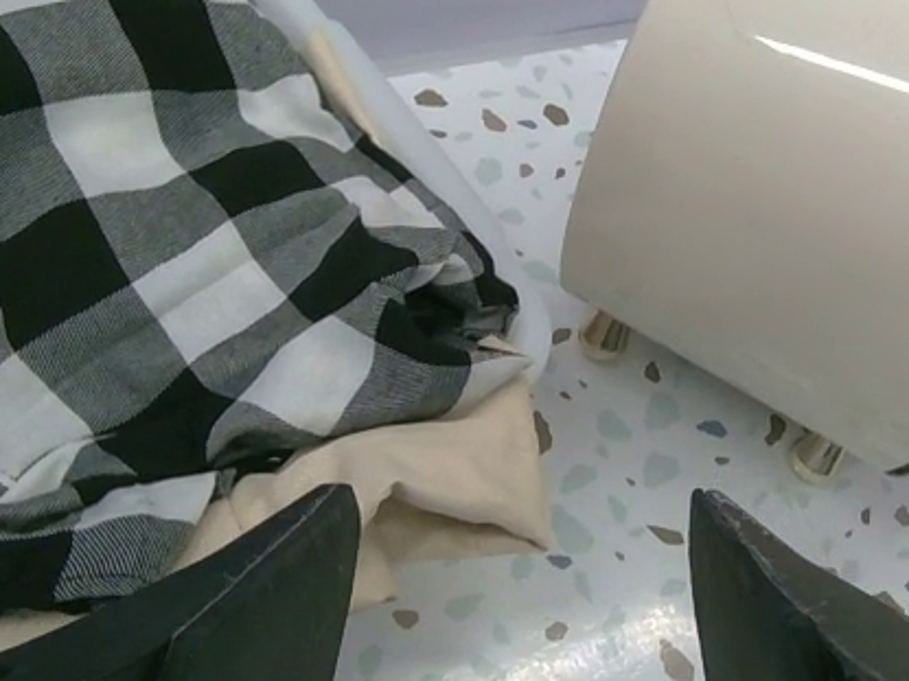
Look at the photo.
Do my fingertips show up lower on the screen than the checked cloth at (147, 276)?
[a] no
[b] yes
[b] yes
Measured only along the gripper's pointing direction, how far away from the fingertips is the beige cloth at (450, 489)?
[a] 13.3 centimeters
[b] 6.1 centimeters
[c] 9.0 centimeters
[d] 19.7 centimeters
[b] 6.1 centimeters
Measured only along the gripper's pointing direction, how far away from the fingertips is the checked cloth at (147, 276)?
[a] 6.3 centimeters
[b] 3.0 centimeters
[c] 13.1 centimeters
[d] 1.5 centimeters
[c] 13.1 centimeters
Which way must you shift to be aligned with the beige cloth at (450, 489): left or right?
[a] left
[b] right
[a] left
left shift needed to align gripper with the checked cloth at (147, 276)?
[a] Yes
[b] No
[a] Yes
